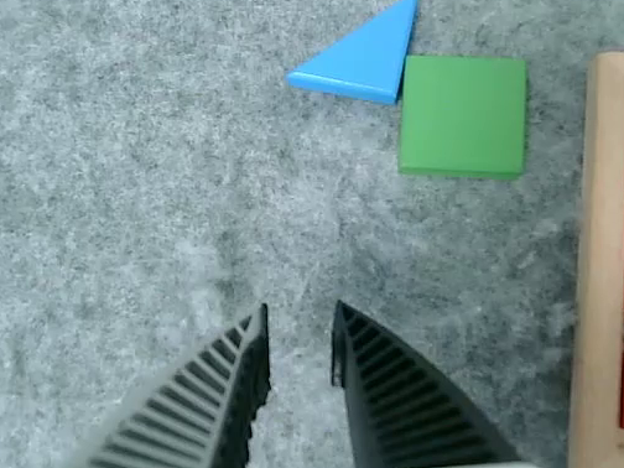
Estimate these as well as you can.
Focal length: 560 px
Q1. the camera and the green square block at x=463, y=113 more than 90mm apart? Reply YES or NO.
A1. YES

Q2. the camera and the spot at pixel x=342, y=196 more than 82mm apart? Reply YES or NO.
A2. YES

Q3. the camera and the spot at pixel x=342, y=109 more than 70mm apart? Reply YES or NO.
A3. YES

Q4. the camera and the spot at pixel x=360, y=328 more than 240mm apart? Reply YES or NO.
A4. NO

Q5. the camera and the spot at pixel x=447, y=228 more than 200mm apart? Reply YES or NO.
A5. NO

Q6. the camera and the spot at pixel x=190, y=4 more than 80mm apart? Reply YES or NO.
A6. YES

